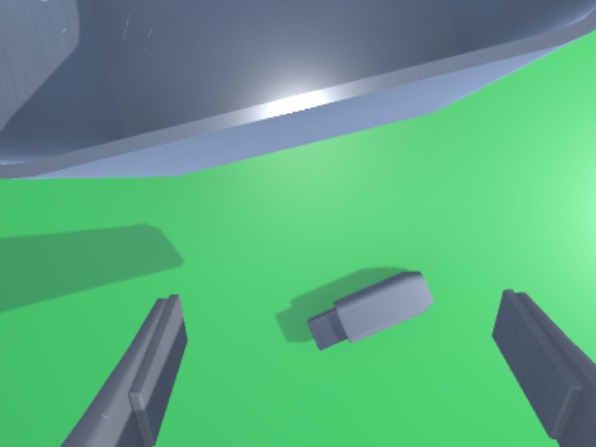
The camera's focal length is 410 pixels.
**How far does the USB stick near (371, 310) lie from the point of view of this shot? I need it in centimetres.**
I'd say 15.5 centimeters.

**Determine whether pixel (234, 281) is located at a distance greater than 7.8 centimeters from the camera. True or false?**
True.

**Would you say pixel (219, 352) sits under 9 centimeters away from the camera? True or false?**
False.

**Next, the distance between the USB stick near (371, 310) and pixel (91, 360). I need it in centimetres.**
Looks like 11.5 centimeters.

**How far away from the viewer does pixel (3, 284) sit? I need it in centimetres.**
The camera is 17.0 centimeters from pixel (3, 284).

**What's the depth of pixel (88, 225) in this frame? I need it in centimetres.**
The depth is 16.6 centimeters.

**depth from camera for pixel (116, 219)
I need it in centimetres.**
Roughly 16.5 centimeters.

